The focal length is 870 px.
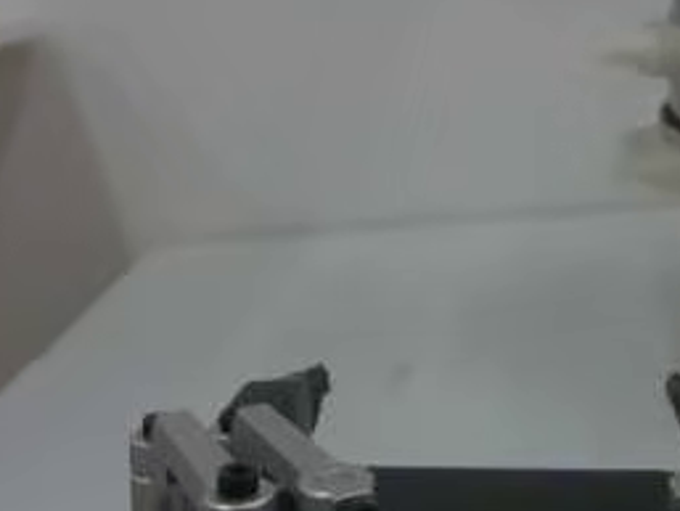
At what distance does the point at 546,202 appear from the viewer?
77.3cm

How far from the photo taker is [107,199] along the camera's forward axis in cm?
84.4

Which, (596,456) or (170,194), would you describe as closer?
(596,456)

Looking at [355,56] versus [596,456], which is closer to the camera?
[596,456]

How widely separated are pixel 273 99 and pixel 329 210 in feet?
0.369

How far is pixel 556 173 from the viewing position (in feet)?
2.504

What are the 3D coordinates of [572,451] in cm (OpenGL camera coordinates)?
(11.9, -9.9, -44.0)

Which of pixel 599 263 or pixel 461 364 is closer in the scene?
pixel 461 364

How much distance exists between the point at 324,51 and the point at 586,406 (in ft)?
1.361

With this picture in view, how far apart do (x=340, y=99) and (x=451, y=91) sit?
0.099 metres

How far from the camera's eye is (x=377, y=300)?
646 millimetres

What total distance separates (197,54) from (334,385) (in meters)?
0.368

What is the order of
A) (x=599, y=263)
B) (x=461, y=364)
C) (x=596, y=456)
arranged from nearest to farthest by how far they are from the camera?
(x=596, y=456)
(x=461, y=364)
(x=599, y=263)

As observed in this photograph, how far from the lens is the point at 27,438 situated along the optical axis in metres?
0.537

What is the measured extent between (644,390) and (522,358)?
0.082 m

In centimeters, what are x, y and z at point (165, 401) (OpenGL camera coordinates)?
(-10.2, -8.6, -55.6)

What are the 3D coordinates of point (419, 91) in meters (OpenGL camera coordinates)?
(0.071, 0.144, -0.758)

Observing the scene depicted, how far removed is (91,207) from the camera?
0.850m

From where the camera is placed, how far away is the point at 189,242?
82.8 cm

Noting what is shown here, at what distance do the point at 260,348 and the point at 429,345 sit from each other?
4.55 inches

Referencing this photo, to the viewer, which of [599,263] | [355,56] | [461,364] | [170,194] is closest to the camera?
[461,364]

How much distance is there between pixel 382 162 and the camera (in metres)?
0.786

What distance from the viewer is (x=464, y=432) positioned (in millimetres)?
474
